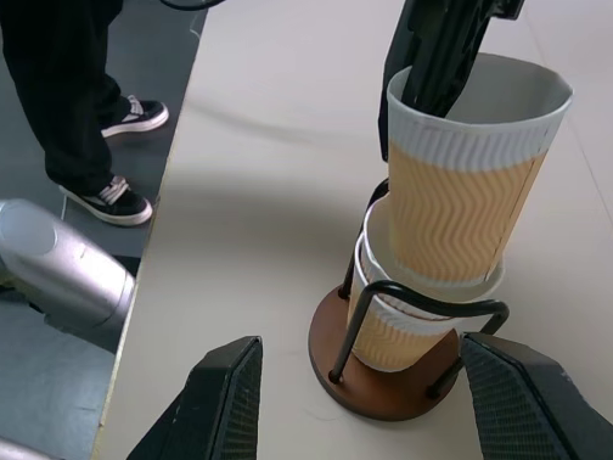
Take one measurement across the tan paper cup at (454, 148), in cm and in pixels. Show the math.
True size ≈ 9.4 cm
Edge pixels: (402, 265), (496, 56)
Apparent size = √((496 − 402)² + (265 − 56)²) = 229 px
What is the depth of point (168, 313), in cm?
31.4
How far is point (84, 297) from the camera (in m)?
0.460
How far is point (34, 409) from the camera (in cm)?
100.5
